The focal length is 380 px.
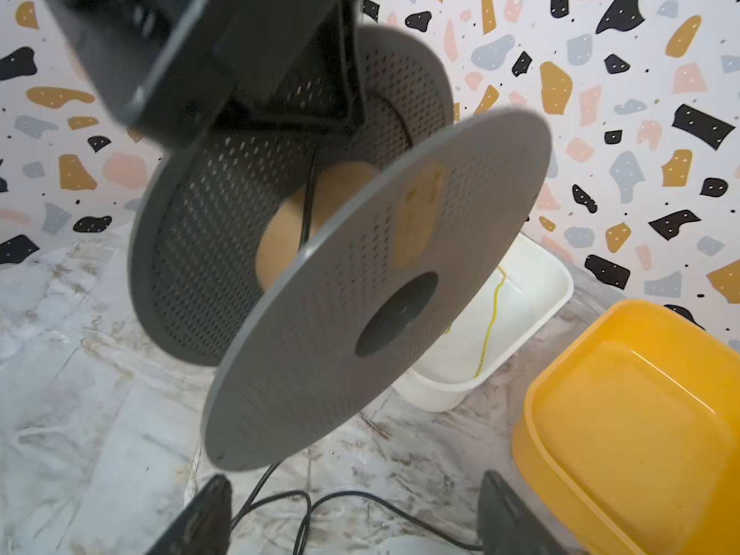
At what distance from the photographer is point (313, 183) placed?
165 mm

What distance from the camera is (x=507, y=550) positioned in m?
0.079

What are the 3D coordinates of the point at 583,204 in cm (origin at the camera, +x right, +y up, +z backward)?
(29.0, 9.3, -52.9)

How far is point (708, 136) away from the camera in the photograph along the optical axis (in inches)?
16.21

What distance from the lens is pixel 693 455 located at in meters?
0.372

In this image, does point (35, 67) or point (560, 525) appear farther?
point (35, 67)

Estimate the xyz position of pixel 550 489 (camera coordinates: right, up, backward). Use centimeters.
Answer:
(14.1, -15.6, -30.3)

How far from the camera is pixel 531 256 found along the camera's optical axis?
1.522 ft

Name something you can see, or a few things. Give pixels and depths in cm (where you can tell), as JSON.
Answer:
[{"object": "cable", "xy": [305, 526]}, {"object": "spool", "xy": [350, 316], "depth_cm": 13.6}]

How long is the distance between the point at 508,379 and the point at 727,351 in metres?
0.205

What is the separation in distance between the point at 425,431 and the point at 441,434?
15mm

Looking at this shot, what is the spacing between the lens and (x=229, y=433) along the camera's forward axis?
0.133m

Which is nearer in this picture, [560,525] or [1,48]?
[560,525]

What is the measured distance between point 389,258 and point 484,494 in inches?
2.68

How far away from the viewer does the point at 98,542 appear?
0.273 m

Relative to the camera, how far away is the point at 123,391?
352mm

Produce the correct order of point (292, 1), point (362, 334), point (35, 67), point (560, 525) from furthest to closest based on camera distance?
point (35, 67)
point (560, 525)
point (362, 334)
point (292, 1)

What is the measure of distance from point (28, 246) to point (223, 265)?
20.57 inches
